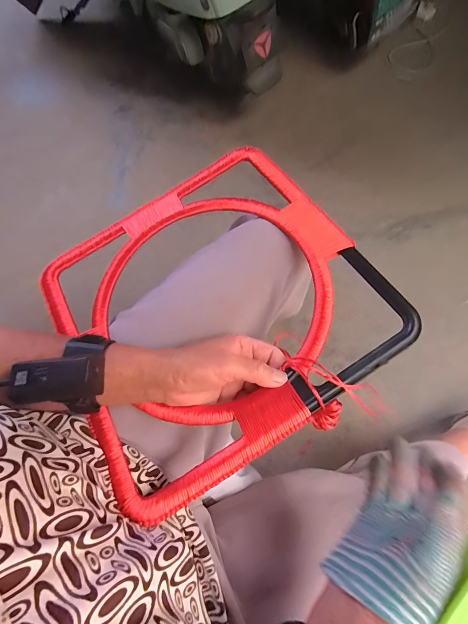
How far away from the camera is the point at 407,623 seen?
8.37 inches

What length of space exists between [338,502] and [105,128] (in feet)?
4.797

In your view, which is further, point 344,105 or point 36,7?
point 36,7

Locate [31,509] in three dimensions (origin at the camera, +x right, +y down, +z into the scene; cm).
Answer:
(-12.0, 11.7, 18.6)

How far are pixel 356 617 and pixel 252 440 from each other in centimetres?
14.0

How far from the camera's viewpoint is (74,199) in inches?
50.63

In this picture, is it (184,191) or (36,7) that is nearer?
(184,191)

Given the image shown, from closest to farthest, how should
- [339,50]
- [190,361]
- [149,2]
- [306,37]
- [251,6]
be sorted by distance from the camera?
1. [190,361]
2. [251,6]
3. [149,2]
4. [339,50]
5. [306,37]

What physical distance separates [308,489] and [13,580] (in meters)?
0.356

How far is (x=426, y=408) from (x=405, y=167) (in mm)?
868

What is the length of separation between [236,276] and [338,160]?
970 millimetres

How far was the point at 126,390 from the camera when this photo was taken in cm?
29.0

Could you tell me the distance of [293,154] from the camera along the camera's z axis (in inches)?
40.49

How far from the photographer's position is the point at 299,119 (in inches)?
43.49

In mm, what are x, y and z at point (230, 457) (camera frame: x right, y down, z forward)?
(-3, 132, 283)

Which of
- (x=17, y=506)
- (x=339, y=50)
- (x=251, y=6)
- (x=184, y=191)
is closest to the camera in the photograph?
(x=17, y=506)

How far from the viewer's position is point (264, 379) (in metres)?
0.289

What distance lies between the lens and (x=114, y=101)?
1.338 metres

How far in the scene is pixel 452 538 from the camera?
22.8 cm

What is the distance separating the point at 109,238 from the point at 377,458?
41.7cm

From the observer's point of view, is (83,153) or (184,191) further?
(83,153)

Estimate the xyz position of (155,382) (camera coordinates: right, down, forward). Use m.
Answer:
(-0.071, 0.064, 0.285)

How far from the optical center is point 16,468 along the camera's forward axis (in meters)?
0.192
